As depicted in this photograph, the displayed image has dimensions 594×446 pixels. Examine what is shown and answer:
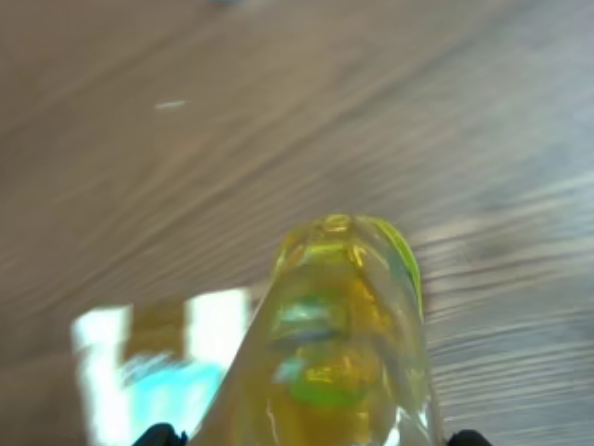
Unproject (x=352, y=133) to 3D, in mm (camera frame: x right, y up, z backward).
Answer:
(38, 60, -397)

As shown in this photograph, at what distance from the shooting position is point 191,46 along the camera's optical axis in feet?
1.53

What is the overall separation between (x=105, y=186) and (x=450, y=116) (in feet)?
0.96

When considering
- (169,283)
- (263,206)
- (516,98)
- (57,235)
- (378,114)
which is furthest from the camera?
(57,235)

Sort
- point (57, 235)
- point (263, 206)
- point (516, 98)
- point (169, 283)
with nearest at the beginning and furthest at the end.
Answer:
point (516, 98) → point (263, 206) → point (169, 283) → point (57, 235)

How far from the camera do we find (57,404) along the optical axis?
0.53 m

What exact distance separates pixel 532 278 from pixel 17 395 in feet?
1.52

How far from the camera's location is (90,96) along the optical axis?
0.52m

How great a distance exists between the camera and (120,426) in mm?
455

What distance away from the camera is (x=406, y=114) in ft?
1.25

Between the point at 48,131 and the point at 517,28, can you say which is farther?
the point at 48,131

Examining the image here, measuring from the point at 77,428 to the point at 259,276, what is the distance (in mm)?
227

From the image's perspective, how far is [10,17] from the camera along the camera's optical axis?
1.886ft

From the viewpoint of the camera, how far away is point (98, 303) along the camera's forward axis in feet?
1.66

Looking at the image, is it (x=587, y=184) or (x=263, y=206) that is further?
(x=263, y=206)

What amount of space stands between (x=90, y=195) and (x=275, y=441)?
1.534 ft

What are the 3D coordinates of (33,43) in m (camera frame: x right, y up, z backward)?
(-0.237, 0.163, -0.557)

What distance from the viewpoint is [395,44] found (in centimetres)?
38.5

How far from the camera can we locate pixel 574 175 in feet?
1.08

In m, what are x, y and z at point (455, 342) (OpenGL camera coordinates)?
(0.098, -0.073, -0.357)

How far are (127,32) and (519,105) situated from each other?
0.32 metres

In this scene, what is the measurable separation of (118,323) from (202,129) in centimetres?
17.2

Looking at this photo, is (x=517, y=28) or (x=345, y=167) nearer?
(x=517, y=28)
